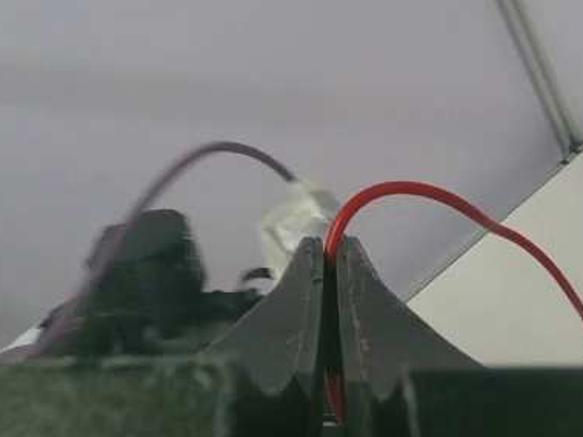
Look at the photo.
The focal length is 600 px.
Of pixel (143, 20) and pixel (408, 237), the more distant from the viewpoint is pixel (408, 237).
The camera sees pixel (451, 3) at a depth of 86.3 cm.
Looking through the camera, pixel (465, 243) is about 96.2 cm away.
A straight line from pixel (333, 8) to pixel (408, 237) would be 38.6 cm long.
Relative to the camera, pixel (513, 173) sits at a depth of 100.6 cm.
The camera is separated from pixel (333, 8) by 80.4 cm.
